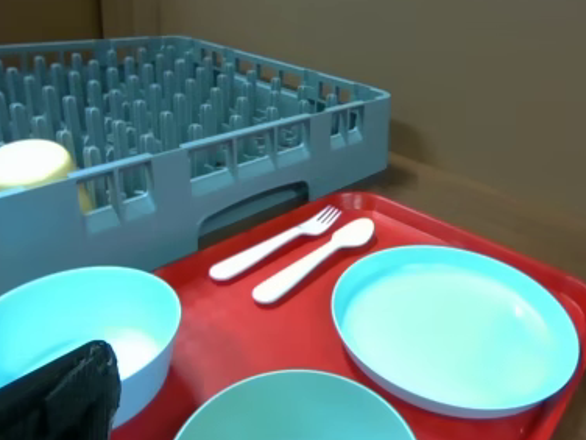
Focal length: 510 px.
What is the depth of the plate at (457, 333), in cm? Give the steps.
Physical size ≈ 18.0 cm
Edge pixels: (333, 292), (574, 372)
Size in the image = sqrt((574 - 333)^2 + (372 - 292)^2) = 254 px
Distance from the camera = focal length * physical size / size in the image = 510 * 18.0 / 254 = 36.1 cm
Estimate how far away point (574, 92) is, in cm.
57.6
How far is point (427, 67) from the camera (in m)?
0.680
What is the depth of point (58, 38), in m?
0.905
